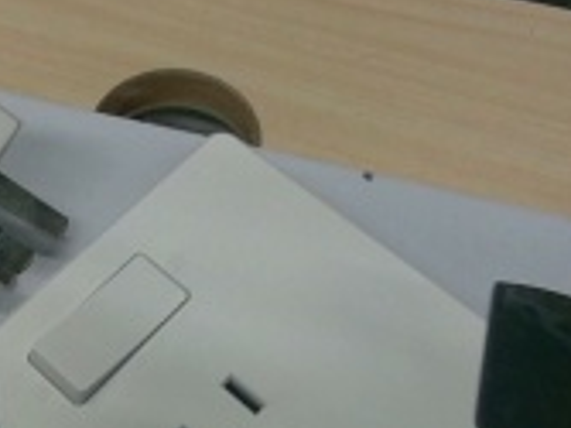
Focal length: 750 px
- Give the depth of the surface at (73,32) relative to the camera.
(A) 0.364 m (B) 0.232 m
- (B)
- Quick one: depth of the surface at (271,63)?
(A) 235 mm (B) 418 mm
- (A)
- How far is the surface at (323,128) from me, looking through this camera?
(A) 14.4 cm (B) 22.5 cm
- (B)
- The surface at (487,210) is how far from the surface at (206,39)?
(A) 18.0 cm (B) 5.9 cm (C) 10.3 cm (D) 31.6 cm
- (C)
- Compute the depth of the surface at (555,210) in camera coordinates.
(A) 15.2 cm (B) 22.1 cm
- (B)
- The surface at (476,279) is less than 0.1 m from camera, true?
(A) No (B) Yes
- (A)
